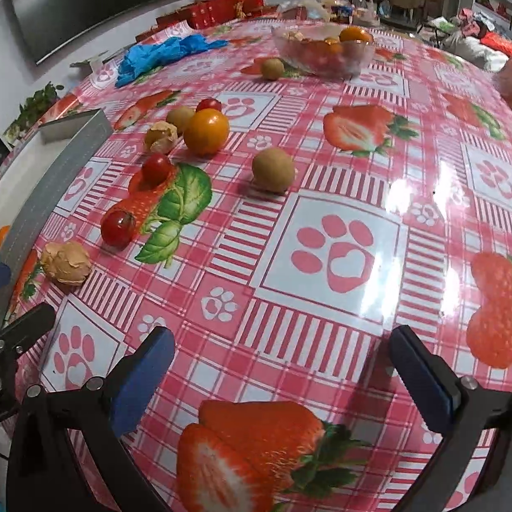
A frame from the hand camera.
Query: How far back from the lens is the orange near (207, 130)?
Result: 16 centimeters
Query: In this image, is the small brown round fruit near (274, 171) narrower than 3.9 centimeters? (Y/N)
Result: Y
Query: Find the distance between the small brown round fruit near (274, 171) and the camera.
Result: 14 centimeters
